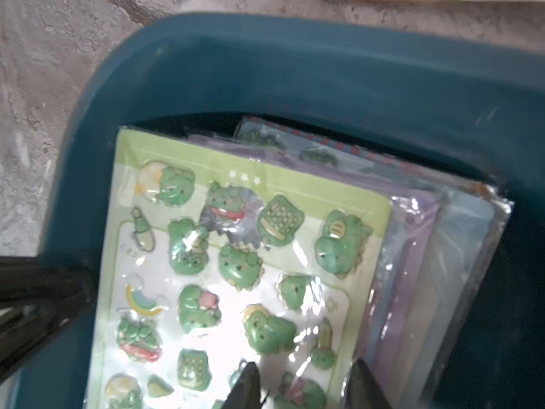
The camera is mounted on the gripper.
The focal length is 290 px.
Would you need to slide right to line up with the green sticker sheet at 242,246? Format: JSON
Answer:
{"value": false}
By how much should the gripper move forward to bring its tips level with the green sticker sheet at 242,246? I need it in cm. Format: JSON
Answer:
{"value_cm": 1.6}
